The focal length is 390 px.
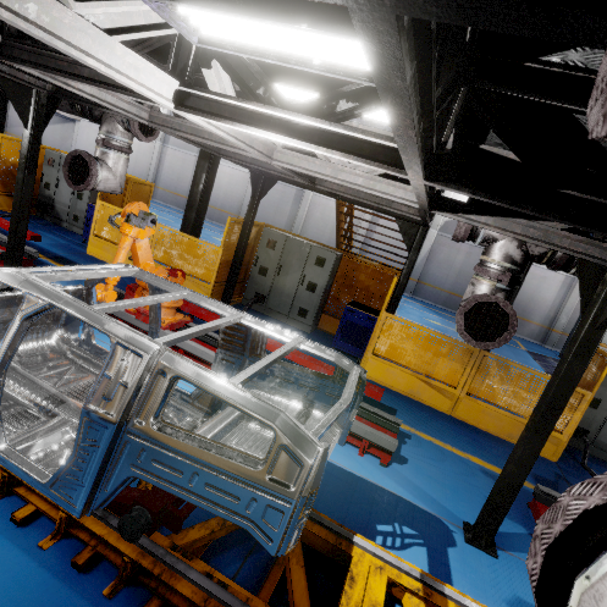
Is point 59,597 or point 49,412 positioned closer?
point 59,597

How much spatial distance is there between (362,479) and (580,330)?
304 cm

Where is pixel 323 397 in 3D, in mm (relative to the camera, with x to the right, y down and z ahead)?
(190, 942, 3917)

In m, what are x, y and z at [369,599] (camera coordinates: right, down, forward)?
(0.53, 2.41, 3.20)

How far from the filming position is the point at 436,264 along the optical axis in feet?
76.2

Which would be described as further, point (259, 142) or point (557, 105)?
point (259, 142)

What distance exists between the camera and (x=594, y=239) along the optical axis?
4.14 meters

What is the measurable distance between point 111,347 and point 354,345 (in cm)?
707

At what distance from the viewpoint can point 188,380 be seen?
2427 mm

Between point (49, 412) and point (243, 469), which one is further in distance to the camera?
point (49, 412)

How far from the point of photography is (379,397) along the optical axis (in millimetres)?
6339

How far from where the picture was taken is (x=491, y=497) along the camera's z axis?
456cm

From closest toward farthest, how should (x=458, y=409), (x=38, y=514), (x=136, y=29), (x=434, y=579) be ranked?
1. (x=136, y=29)
2. (x=38, y=514)
3. (x=434, y=579)
4. (x=458, y=409)

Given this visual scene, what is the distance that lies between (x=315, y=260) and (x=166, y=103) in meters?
7.08

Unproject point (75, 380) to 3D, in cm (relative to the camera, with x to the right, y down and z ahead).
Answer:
(-265, 89, 446)

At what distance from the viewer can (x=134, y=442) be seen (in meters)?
2.45

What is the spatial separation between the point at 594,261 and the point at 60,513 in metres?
5.34

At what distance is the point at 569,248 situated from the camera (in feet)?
13.4

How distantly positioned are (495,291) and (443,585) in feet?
9.69

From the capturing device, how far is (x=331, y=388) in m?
3.88

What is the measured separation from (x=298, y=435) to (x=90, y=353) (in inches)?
145

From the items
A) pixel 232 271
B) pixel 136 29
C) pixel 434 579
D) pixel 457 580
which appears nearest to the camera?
pixel 136 29

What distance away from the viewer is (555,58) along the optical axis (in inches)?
87.1
